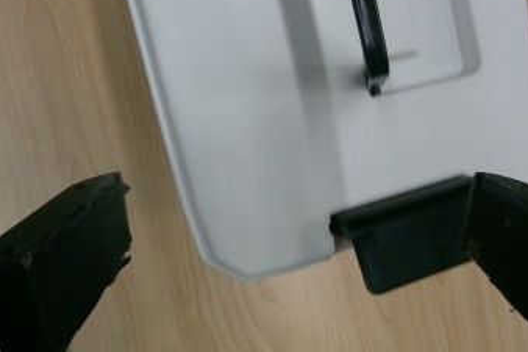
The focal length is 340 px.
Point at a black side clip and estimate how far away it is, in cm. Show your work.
Location: (402, 230)
Edge pixels: (398, 196), (422, 277)
Span in the image = √((422 − 398)² + (277 − 196)²) = 84 px
Actual span ≈ 3.4 cm
Depth = focal length × actual span / span in the image = 340 × 3.4 / 84 = 13.8 cm
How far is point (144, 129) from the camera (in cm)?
26.3
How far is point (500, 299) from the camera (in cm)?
33.5
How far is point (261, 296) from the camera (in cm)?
28.4
